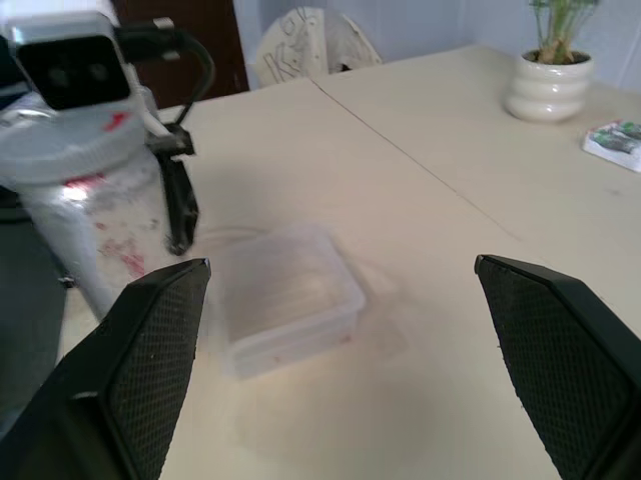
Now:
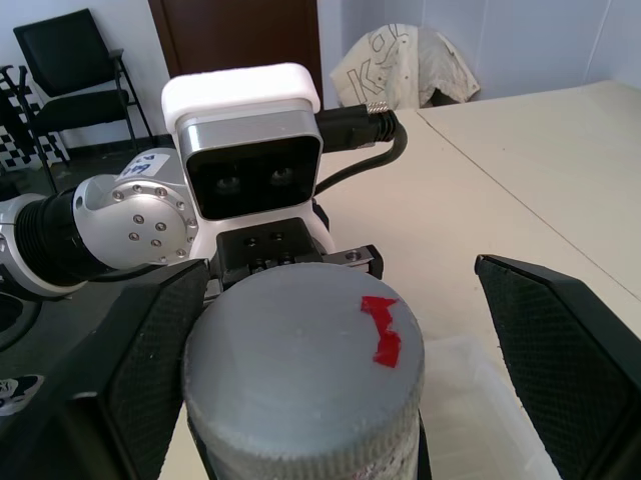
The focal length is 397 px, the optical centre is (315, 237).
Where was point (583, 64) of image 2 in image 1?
[456, 31]
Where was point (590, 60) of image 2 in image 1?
[460, 27]
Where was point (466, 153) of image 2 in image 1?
[348, 108]
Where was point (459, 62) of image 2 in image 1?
[362, 39]
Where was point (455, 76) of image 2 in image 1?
[360, 52]
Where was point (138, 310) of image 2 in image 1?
on the gripper
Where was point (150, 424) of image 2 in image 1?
on the gripper
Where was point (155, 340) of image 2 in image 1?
on the gripper
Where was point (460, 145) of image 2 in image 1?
[344, 102]
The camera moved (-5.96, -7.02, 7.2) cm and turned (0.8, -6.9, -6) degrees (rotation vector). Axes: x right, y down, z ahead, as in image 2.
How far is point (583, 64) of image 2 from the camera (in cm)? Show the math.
Same point in image 1: (456, 31)
Lens distortion: small
With the camera's turn undone = (456, 31) rotated by (-0.8, 6.9, 6) degrees = (533, 46)
Parallax in x = 533 - 583 = -50 px
Pixels from centre = 533 - 315 = 218 px
Depth = (focal length * move right - pixels from centre * move ahead) / parallax = (397 * (-5.96) - 218 * 7.2) / (-50) = (-2366.12 - 1569.6) / (-50) = -3935.72 / (-50) = 78.7 cm
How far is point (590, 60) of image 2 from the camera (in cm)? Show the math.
Same point in image 1: (460, 27)
Lens distortion: small
With the camera's turn undone = (460, 27) rotated by (-0.8, 6.9, 6) degrees = (538, 42)
Parallax in x = 538 - 590 = -52 px
Pixels from centre = 538 - 315 = 223 px
Depth = (focal length * move right - pixels from centre * move ahead) / parallax = (397 * (-5.96) - 223 * 7.2) / (-52) = (-2366.12 - 1605.6) / (-52) = -3971.72 / (-52) = 76.4 cm
